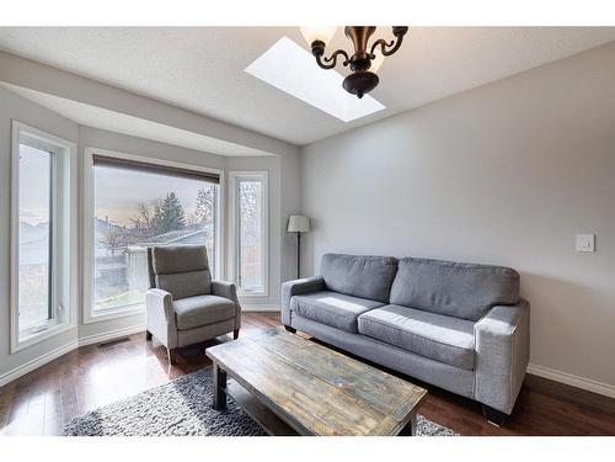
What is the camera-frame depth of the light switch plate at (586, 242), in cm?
185.7
